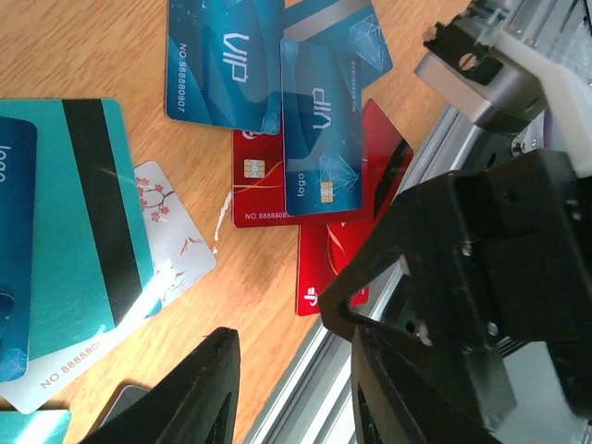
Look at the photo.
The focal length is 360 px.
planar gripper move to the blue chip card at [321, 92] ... 1.2 cm right / 4.9 cm up
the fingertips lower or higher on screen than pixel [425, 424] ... higher
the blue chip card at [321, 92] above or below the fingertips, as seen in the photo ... above
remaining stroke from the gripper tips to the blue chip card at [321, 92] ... 12.8 cm
